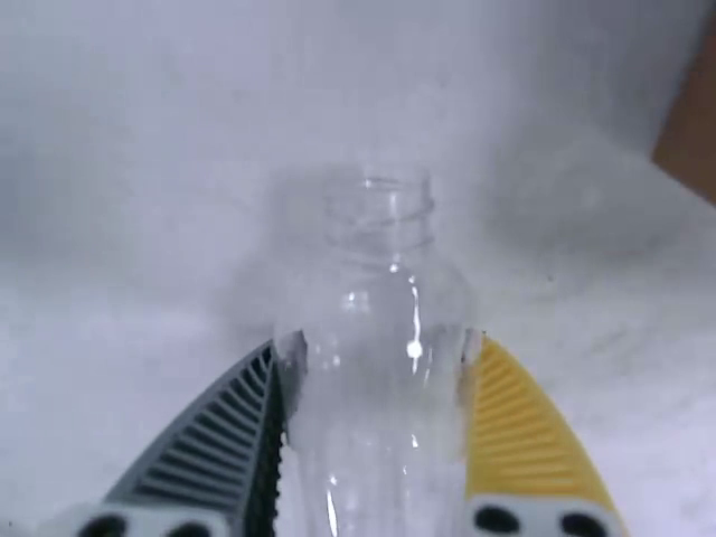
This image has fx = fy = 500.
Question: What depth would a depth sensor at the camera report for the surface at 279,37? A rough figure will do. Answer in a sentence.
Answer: The surface at 279,37 appears at a camera distance of 93 mm.

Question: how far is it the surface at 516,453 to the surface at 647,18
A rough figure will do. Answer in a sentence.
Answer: Going straight from the surface at 516,453 to the surface at 647,18 covers 88 mm.

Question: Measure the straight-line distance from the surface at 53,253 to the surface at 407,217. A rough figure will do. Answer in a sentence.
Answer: The surface at 53,253 and the surface at 407,217 are 81 mm apart.

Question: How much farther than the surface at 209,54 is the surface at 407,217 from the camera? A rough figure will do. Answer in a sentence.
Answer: From the camera, the surface at 407,217 is more distant than the surface at 209,54 by 23 mm.

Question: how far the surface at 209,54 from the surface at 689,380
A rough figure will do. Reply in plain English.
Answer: Straight-line distance, the surface at 209,54 to the surface at 689,380: 138 mm.

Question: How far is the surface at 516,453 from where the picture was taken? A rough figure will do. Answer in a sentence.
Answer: The camera is separated from the surface at 516,453 by 108 mm.

